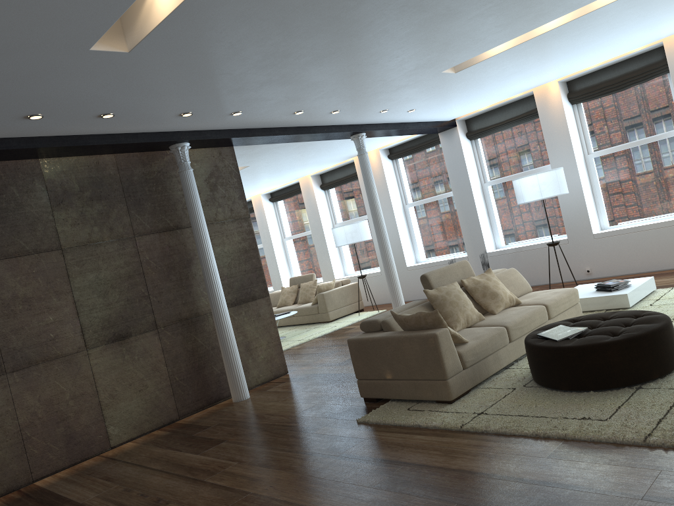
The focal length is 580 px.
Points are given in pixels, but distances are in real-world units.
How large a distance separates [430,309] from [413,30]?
2466 millimetres

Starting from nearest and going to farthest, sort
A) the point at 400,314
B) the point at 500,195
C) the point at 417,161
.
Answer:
the point at 400,314
the point at 500,195
the point at 417,161

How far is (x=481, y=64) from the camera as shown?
6.50 metres

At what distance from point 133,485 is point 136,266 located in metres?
2.40

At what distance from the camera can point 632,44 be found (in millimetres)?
7347

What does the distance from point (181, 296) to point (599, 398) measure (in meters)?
4.32

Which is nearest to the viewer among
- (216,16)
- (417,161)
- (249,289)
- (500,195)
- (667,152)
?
(216,16)

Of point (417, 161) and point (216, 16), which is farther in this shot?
point (417, 161)

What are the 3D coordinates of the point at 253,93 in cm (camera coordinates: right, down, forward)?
(-79, -151, 553)

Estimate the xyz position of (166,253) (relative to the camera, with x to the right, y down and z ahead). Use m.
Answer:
(-1.87, 0.01, 6.39)

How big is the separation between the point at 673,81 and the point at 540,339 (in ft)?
16.8

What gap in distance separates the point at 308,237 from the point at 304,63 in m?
8.73

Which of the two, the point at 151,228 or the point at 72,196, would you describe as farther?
the point at 151,228

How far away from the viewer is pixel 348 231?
1058 cm

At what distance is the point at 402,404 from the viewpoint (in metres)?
4.83

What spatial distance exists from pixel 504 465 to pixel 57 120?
14.3 ft

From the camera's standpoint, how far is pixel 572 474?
3.00 m

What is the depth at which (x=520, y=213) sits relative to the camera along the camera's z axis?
32.2 ft

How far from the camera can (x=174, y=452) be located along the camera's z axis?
16.7 feet

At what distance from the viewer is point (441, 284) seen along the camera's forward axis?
579cm

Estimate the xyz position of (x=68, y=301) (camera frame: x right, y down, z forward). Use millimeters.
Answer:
(-2581, 466, 5617)

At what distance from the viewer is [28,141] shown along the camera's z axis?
17.0ft

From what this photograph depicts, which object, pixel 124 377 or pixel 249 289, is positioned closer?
pixel 124 377
